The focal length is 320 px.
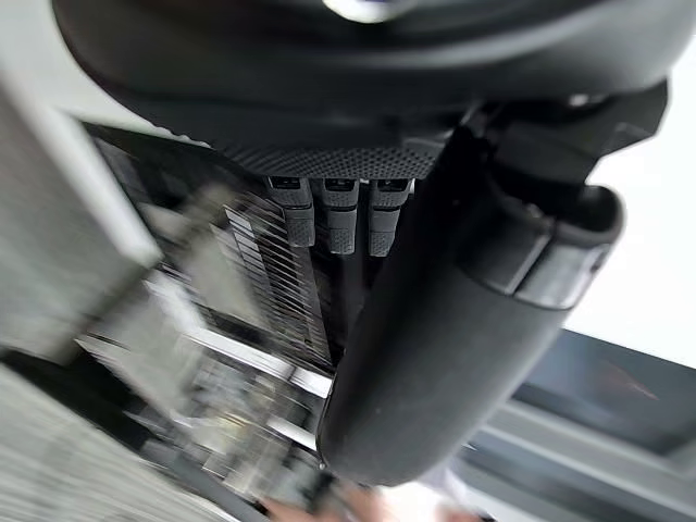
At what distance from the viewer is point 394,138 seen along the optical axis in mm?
61

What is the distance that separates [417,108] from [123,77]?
0.04 metres

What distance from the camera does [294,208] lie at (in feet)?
0.46

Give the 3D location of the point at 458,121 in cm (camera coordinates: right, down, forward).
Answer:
(1.5, -2.5, 5.1)

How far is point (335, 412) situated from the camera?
68mm

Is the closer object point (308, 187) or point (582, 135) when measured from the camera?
point (582, 135)

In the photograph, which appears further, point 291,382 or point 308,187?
point 291,382

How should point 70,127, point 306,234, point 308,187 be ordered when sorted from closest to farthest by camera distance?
1. point 308,187
2. point 306,234
3. point 70,127

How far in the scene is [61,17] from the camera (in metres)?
0.04

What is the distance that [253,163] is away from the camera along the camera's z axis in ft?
0.29

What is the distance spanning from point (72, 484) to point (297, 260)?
0.87 m

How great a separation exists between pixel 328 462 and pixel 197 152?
49.5 centimetres

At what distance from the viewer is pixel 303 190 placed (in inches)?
5.12

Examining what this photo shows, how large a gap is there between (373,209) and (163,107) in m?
0.10

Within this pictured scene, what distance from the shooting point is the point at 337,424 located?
0.222 ft

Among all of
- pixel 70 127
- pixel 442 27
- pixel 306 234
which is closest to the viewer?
pixel 442 27

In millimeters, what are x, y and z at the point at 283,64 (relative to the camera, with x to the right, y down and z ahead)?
(-10, -27, 42)

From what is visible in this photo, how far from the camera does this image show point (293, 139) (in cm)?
6.0

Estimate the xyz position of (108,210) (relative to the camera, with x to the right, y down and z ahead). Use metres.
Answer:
(-0.540, -0.141, 0.680)

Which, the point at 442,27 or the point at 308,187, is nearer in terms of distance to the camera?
the point at 442,27

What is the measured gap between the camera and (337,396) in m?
0.07

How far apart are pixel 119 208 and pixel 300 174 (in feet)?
2.45
